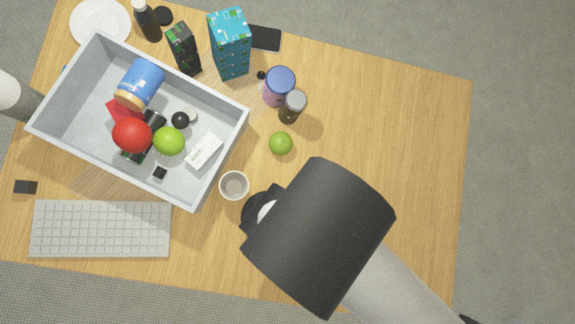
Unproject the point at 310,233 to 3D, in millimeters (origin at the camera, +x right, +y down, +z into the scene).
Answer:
(18, 57, 261)

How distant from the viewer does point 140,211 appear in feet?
2.528

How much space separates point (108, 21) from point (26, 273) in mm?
1069

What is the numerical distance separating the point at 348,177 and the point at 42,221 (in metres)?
0.770

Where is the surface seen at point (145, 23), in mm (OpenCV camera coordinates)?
(-329, -320, 756)

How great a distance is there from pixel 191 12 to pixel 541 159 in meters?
1.830

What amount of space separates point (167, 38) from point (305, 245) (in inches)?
23.01

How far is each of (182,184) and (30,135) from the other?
0.369 m

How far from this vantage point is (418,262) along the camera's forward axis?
878 mm

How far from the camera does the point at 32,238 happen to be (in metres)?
0.731

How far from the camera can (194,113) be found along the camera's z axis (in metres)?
0.808

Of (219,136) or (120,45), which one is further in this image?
(219,136)

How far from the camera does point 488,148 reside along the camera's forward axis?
65.60 inches

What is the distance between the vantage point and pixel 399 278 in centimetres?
31.6

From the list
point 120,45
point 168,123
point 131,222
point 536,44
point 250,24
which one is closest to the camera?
point 120,45

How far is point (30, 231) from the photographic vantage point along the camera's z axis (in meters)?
0.745

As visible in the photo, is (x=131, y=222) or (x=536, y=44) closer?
(x=131, y=222)

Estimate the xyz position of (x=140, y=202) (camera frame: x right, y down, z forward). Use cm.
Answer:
(-35.0, 9.7, 77.6)

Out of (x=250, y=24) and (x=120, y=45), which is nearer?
(x=120, y=45)

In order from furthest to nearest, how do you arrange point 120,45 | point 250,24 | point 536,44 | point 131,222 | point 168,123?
point 536,44
point 250,24
point 168,123
point 131,222
point 120,45

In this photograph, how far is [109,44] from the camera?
2.447 ft

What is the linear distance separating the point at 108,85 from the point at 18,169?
0.911 feet

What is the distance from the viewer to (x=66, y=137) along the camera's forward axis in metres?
0.780
